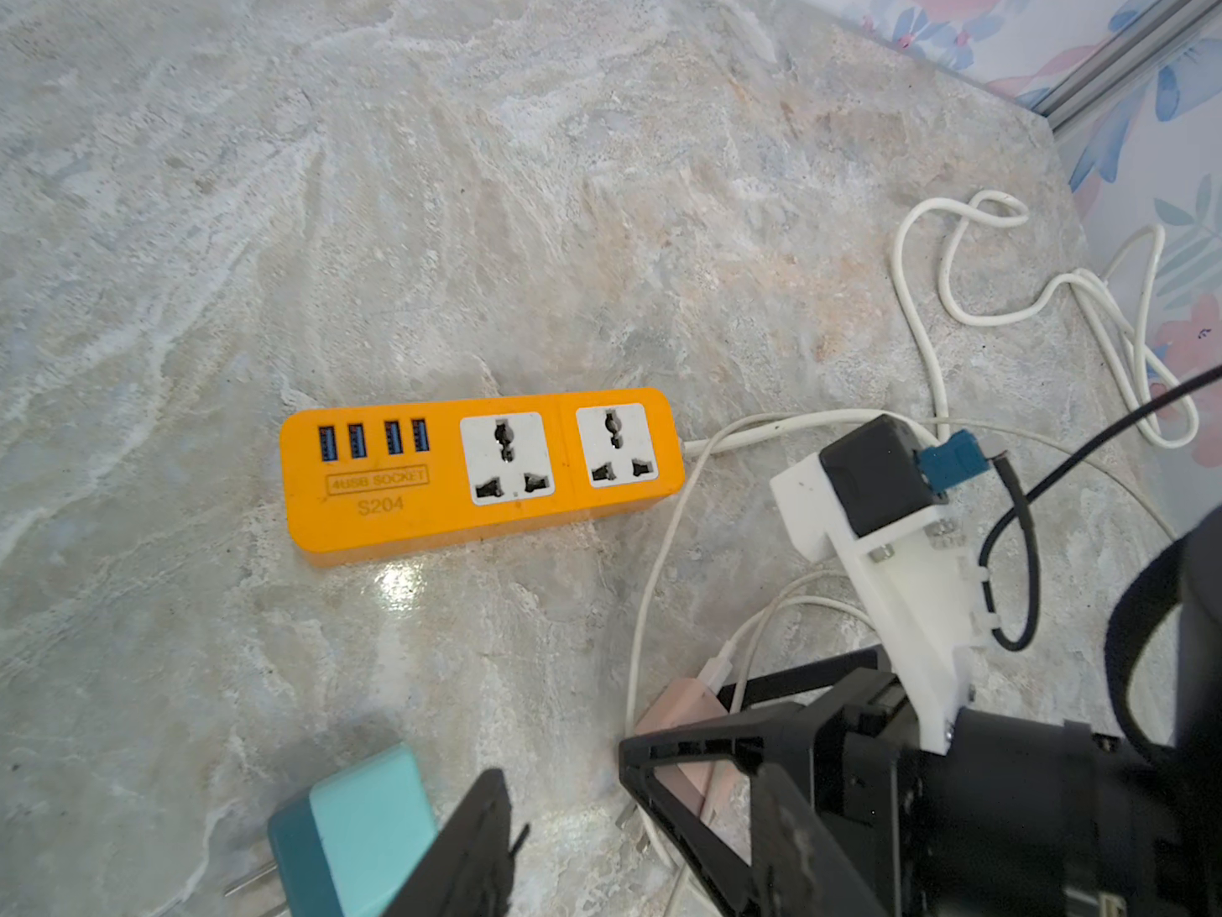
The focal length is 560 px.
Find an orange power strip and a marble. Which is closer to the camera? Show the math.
Orange power strip: pixel (403, 479), depth ~ 20.9 cm
Marble: pixel (218, 196), depth ~ 23.7 cm
Depths: 20.9 < 23.7
Closer: orange power strip
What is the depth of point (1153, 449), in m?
0.506
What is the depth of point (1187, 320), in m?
0.530
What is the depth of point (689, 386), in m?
0.313
